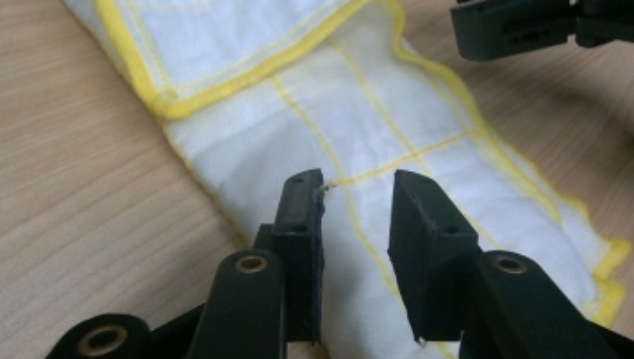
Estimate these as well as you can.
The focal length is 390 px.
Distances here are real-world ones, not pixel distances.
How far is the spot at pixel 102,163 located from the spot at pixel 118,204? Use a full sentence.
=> Measured in 3D, the distance from the spot at pixel 102,163 to the spot at pixel 118,204 is 18mm.
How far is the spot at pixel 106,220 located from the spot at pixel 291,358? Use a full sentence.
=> Measured in 3D, the distance from the spot at pixel 106,220 to the spot at pixel 291,358 is 77mm.
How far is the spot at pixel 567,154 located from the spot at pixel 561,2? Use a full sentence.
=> Measured in 3D, the distance from the spot at pixel 567,154 to the spot at pixel 561,2 is 96mm.
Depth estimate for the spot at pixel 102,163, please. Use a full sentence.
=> The range from the camera to the spot at pixel 102,163 is 140mm.
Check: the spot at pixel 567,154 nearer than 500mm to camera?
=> Yes
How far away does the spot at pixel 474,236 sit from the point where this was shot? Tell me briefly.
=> The spot at pixel 474,236 is at a depth of 74mm.
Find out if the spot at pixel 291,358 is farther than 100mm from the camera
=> Yes
